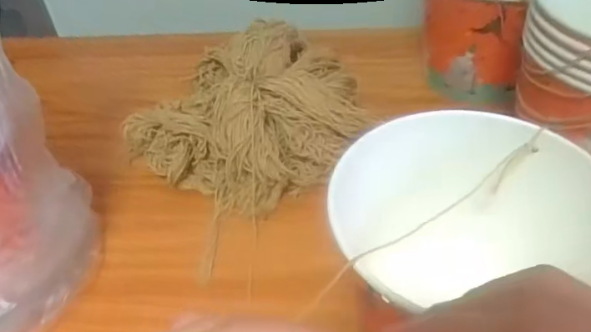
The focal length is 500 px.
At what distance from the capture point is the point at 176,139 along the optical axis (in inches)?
19.44

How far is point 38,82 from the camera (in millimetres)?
691

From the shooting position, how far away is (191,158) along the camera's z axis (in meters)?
0.495

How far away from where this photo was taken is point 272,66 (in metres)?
0.508

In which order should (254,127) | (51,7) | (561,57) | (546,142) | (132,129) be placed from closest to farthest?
(546,142) < (561,57) < (254,127) < (132,129) < (51,7)

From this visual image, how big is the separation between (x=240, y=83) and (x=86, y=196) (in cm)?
17.4

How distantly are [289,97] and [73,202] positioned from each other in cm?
21.3

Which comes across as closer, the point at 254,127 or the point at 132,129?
the point at 254,127

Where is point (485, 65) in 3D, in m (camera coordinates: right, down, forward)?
(0.201, -0.106, 0.530)

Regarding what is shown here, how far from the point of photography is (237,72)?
1.603 feet

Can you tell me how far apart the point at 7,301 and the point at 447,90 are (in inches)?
18.76

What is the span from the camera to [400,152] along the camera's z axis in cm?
32.9

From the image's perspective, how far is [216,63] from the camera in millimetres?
576

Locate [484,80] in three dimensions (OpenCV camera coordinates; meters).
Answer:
(0.203, -0.092, 0.538)

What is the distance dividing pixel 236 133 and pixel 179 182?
0.082m

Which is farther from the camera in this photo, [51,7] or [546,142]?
[51,7]

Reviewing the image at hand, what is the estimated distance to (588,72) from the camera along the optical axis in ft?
1.146

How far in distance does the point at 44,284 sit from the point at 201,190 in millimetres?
159

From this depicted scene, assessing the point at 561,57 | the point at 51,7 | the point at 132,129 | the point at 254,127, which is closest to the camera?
the point at 561,57

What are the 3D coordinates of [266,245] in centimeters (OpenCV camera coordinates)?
(-2.5, 6.9, 43.5)

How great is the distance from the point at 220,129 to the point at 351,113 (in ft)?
0.420

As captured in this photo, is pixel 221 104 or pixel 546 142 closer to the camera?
pixel 546 142

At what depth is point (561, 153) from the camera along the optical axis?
12.39 inches
